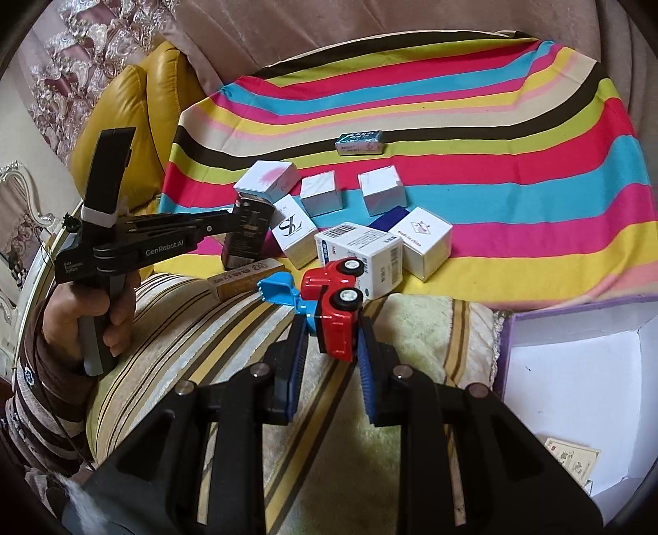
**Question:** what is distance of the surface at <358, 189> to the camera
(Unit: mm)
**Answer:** around 314 mm

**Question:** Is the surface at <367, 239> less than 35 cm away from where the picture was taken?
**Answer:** yes

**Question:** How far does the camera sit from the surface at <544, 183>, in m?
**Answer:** around 0.215 m

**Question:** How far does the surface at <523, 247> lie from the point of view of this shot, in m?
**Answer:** around 0.193 m

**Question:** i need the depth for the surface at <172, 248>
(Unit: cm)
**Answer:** around 14.7 cm

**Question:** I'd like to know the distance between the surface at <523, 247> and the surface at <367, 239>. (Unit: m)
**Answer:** around 0.156 m

